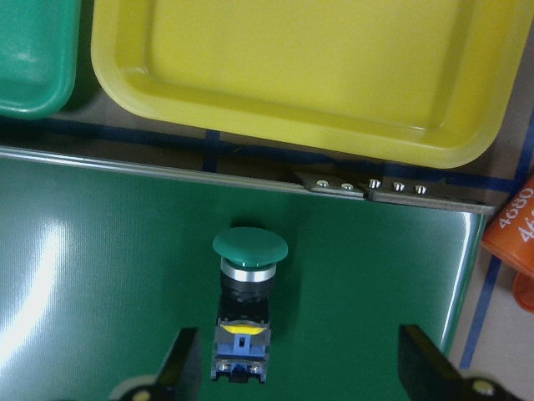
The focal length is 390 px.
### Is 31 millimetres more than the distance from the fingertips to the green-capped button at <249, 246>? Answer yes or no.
no

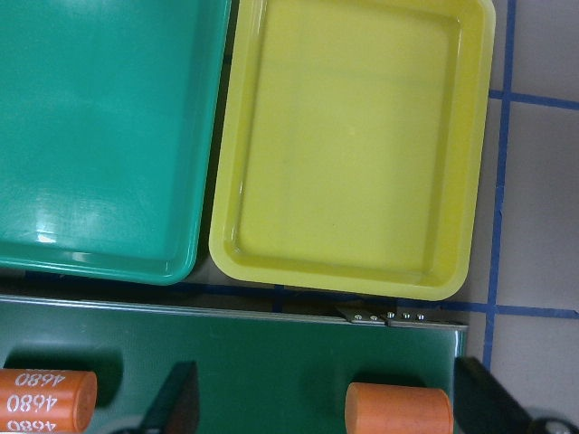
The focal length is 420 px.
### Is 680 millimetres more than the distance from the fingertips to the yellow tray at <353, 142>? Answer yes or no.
yes

